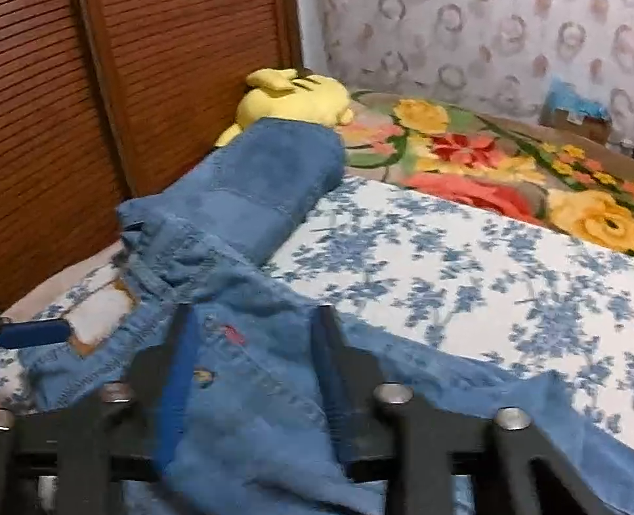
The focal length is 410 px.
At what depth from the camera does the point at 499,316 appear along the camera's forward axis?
0.355 m

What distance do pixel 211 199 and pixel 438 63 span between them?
180.9cm

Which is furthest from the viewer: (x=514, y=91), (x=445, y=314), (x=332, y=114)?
(x=514, y=91)

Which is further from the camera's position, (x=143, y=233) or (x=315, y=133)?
(x=315, y=133)

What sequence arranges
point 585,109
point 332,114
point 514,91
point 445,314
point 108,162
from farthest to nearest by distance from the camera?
point 514,91, point 585,109, point 332,114, point 108,162, point 445,314

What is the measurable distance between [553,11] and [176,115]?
1.654 m

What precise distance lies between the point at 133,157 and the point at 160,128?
0.105 m

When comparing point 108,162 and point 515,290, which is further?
point 108,162

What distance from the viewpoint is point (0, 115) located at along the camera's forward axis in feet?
2.013

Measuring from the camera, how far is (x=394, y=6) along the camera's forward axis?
1762mm

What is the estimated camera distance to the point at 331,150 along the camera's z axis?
1.733ft

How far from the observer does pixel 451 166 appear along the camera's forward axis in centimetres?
105.9

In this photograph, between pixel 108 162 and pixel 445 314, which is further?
pixel 108 162

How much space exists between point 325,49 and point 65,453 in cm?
237.0

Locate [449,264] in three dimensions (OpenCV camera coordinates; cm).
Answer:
(13.4, 0.9, 41.0)

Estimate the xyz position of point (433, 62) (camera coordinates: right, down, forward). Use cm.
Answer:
(60.5, -93.7, 185.2)

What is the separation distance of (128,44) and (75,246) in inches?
19.80

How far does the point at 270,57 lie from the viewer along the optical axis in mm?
1222

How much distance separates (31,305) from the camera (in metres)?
0.699

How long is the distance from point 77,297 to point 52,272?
0.583 metres

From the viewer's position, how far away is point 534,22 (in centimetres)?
147.0

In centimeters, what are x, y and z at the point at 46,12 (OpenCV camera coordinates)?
(-53.8, -49.4, 60.7)

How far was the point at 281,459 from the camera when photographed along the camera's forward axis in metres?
0.249
